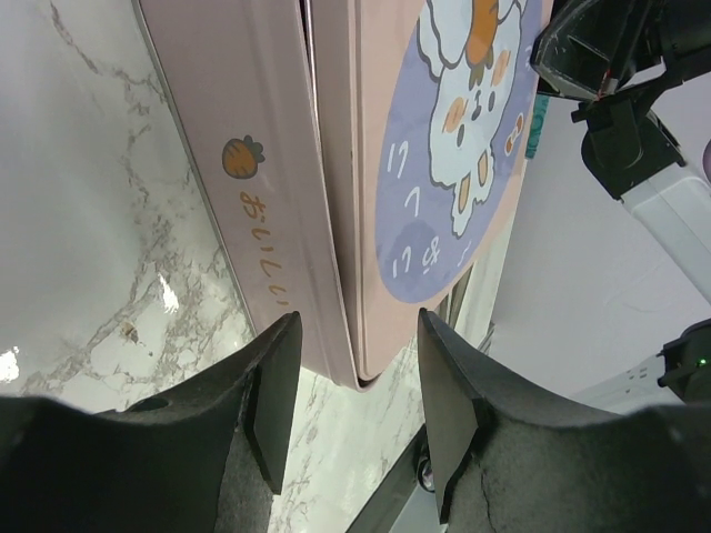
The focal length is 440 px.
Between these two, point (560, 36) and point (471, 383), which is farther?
point (560, 36)

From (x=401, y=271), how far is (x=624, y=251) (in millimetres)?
706

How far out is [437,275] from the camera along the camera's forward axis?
0.221 metres

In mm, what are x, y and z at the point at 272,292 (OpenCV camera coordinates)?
(-35, 10, 174)

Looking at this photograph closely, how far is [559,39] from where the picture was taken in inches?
8.94

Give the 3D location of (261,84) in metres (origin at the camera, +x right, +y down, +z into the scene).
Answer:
(-0.027, -0.049, 0.115)

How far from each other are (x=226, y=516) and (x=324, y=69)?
0.100 metres

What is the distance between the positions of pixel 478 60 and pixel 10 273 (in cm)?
17.2

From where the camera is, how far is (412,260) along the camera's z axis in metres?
0.187

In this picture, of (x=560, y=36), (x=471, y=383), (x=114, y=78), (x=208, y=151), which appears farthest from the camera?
(x=560, y=36)

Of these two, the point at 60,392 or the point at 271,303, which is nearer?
the point at 60,392

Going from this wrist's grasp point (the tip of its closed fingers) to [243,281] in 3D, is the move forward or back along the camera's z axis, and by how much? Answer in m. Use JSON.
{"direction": "forward", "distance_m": 0.032}

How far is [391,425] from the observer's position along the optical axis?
1.474ft

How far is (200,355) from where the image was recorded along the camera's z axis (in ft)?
0.596

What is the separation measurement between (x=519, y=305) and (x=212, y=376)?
0.836m

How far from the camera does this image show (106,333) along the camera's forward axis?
141mm

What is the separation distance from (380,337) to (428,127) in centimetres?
8.7

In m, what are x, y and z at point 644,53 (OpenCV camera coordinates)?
(0.201, -0.152, 0.305)

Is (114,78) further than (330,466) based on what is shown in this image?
No

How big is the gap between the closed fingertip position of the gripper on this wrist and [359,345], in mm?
27

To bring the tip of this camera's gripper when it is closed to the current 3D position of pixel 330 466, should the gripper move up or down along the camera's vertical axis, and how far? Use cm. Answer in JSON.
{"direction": "down", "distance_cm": 13.6}

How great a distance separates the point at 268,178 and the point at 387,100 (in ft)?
0.141

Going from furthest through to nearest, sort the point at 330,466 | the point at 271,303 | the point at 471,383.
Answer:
the point at 330,466, the point at 271,303, the point at 471,383

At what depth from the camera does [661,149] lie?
1.112ft

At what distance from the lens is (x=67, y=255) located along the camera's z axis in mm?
124

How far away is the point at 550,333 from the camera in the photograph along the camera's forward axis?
0.840 metres

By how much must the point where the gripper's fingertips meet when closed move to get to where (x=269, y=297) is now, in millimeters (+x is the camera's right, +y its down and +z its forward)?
(-36, -7, 28)
